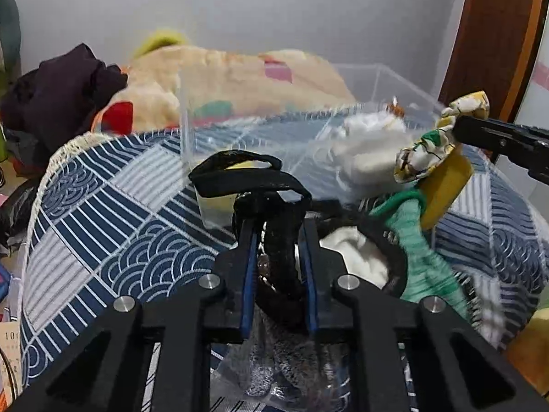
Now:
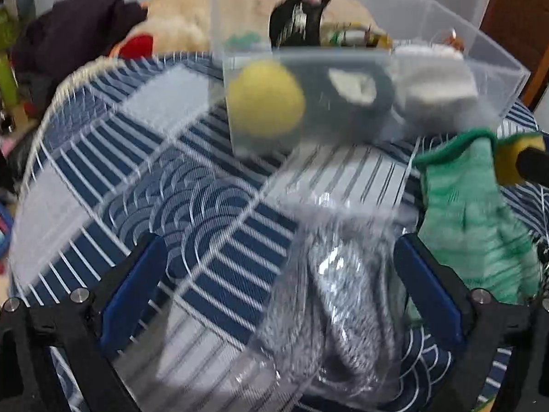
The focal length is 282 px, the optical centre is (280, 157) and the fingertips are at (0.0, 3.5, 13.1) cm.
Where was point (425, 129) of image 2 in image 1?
[368, 192]
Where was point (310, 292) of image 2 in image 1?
[261, 329]
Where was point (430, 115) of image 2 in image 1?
[372, 180]
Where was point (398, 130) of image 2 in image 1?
[344, 196]
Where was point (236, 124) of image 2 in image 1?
[205, 201]
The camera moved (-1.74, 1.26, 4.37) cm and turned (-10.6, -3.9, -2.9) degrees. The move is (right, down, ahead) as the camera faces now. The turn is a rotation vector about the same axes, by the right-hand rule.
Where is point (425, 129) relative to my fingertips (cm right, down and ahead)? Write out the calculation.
Same point in image 1: (368, 192)
Lens distortion: too large to triangulate
Depth ~ 20.0 cm
Right of the camera ~ 11.3 cm
Down from the camera ~ -2.2 cm
From the fingertips = (right, down, depth) - fingertips = (11.3, -2.2, 20.0) - (0.0, 3.5, 13.1) = (11.3, -5.7, 6.9) cm
Between the fingers? no
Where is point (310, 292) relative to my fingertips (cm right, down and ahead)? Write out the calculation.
Same point in image 1: (261, 329)
Lens distortion: too large to triangulate
Depth ~ 11.1 cm
Right of the camera ~ 1.3 cm
Down from the camera ~ 5.8 cm
From the fingertips = (right, down, depth) - fingertips = (1.3, 5.8, 11.1) - (0.0, 3.5, 13.1) = (1.3, 2.3, -2.0) cm
Between the fingers? maybe
